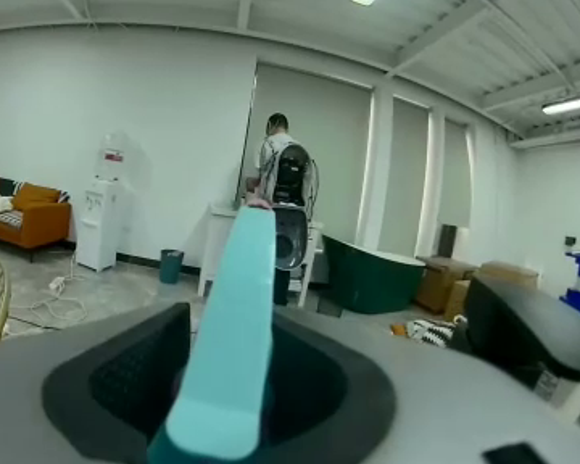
**In terms of depth, which comes first from the camera: point <427, 71> or point <219, 4>?**
Point <219, 4> is nearer.

**Find the distance between point <140, 265> and the camera. Report lengths in metres. No need to be exact.**
I'd say 2.3m.

**How far is point <60, 66> from where the picture was taken (metres)? No need to be exact.**
1.5m from the camera.

**Estimate the distance between the camera and point <324, 197>. Report lengths in metres. No need to be exact.**
Depth: 2.9m.

